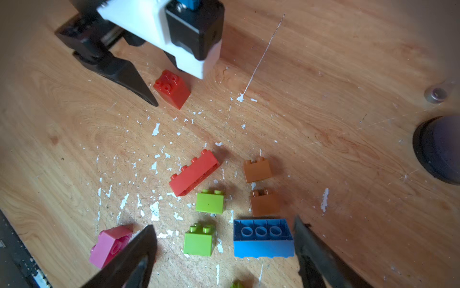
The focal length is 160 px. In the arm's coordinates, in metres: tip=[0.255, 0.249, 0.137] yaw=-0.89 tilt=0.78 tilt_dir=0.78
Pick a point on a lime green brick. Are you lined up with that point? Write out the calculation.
Lime green brick: at (209, 200)
Going straight down, the gripper lands at: (235, 213)
Offset right in the picture: about -0.028 m
Offset up in the picture: about 0.015 m
Picture right, in the arm's axes = (cos(yaw), sin(yaw)) = (cos(-0.89), sin(-0.89)) = (0.629, -0.777)
Picture up, in the arm's axes = (-sin(yaw), cos(yaw)) = (0.777, 0.629)
Move = offset right * picture right + offset up * picture up = -0.028 * (0.629, -0.777) + 0.015 * (0.777, 0.629) = (-0.006, 0.031) m
Goal = tip + move = (0.255, 0.249) + (-0.006, 0.031) = (0.249, 0.280) m
Length of the move = sqrt((-0.006)^2 + 0.031^2) = 0.032 m
Lined up (within 0.02 m)? 0.032 >= 0.02, so no
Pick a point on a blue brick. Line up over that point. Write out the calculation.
Blue brick: at (262, 238)
Going straight down, the gripper lands at: (235, 213)
Offset right in the picture: about 0.031 m
Offset up in the picture: about -0.022 m
Picture right, in the arm's axes = (cos(yaw), sin(yaw)) = (cos(-0.89), sin(-0.89)) = (0.629, -0.777)
Picture up, in the arm's axes = (-sin(yaw), cos(yaw)) = (0.777, 0.629)
Move = offset right * picture right + offset up * picture up = 0.031 * (0.629, -0.777) + (-0.022) * (0.777, 0.629) = (0.002, -0.038) m
Goal = tip + move = (0.255, 0.249) + (0.002, -0.038) = (0.257, 0.211) m
Length of the move = sqrt(0.002^2 + (-0.038)^2) = 0.038 m
Already lined up (within 0.02 m)? 0.038 >= 0.02, so no
